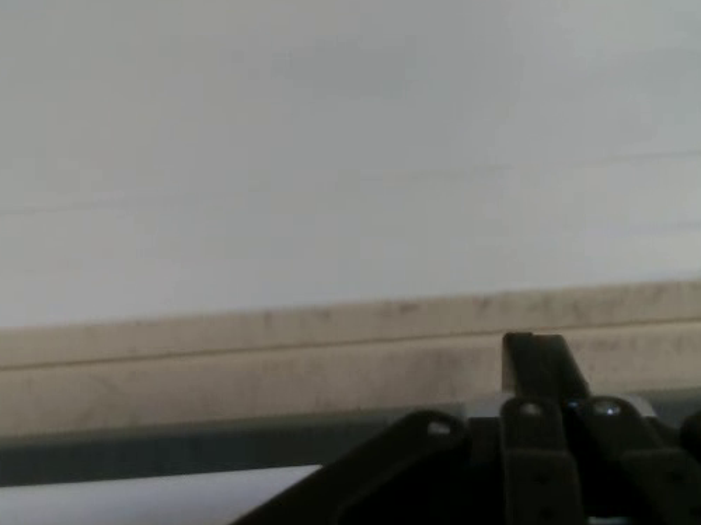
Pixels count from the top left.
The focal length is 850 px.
- Work out how far the spot at pixel (288, 410) is from the camera's viewpoint. (in centimetres)
- 26.7 cm
- Find the distance between the handle bar at (103, 517) and the camera. (in centimetres)
- 22.2 cm
- So how far away from us is the spot at pixel (202, 7) in this picture (centimetres)?
- 37.8 cm
- How far is the spot at pixel (80, 79) from where the picture was taken (centimetres)?
- 34.1 cm
- I want to know how far the spot at pixel (541, 41) is from the camera. (in centimetres)
- 33.1 cm
- Which is nearest the camera out of the spot at pixel (239, 112) and the spot at pixel (163, 402)?
- the spot at pixel (163, 402)
